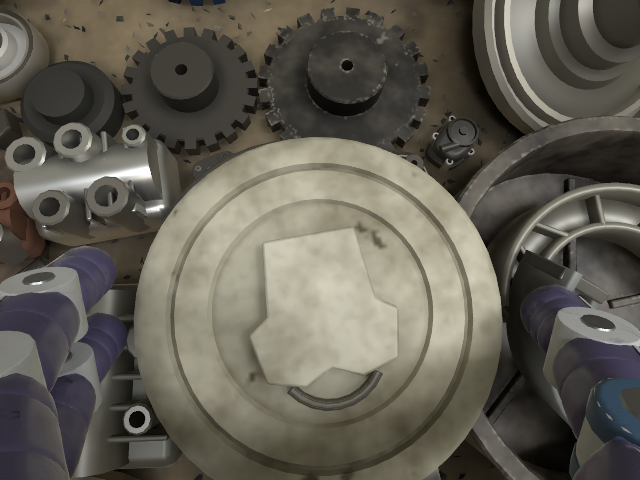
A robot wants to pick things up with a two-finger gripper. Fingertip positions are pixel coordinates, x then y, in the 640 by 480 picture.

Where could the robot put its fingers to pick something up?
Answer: [[138, 104], [235, 62]]

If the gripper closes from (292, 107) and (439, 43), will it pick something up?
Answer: No

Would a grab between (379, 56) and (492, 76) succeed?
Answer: No

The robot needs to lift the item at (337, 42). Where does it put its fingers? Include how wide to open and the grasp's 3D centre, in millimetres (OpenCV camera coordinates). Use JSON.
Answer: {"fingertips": [[286, 69], [404, 90]], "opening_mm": 62, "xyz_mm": [13, -83, 204]}

